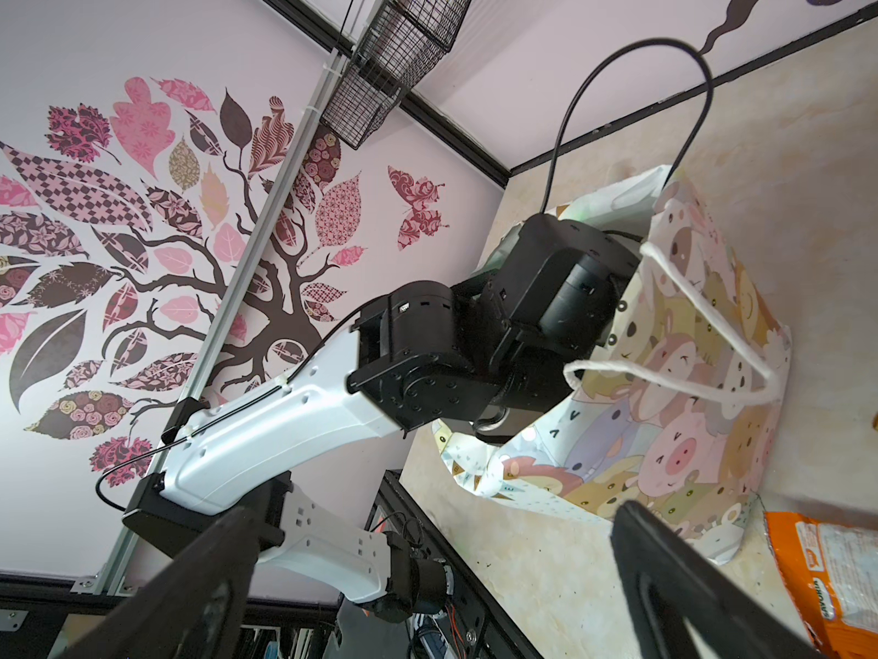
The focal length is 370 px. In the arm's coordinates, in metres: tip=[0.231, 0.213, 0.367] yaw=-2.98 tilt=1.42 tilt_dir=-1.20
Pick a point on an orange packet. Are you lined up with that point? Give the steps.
Orange packet: pixel (860, 614)
Where the gripper would land if lowered straight down: (853, 653)
Offset right in the image ≈ 0.015 m
Offset up in the image ≈ 0.016 m
Image right, in the arm's axes = (cos(yaw), sin(yaw)) = (cos(-2.98), sin(-2.98)) = (-0.987, -0.161)
Image up, in the arm's axes = (-sin(yaw), cos(yaw)) = (0.161, -0.987)
Move = offset right × image right + offset up × image up = 0.015 × (-0.987, -0.161) + 0.016 × (0.161, -0.987) = (-0.012, -0.018) m
New position = tip + move = (0.231, 0.213) + (-0.012, -0.018) = (0.219, 0.195) m
Length of the move = √((-0.012)² + (-0.018)²) = 0.022 m
Lined up (within 0.02 m)? 0.022 ≥ 0.02, so no
